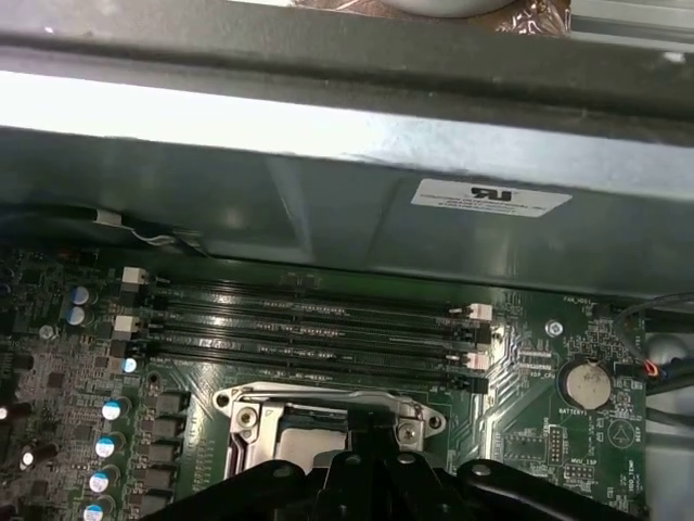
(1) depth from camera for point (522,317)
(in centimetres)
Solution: approximately 19.8 centimetres
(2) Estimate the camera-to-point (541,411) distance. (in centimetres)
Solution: approximately 19.2 centimetres
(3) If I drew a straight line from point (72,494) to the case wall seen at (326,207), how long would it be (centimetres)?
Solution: approximately 17.4 centimetres
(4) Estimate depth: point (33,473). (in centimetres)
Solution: approximately 18.2 centimetres
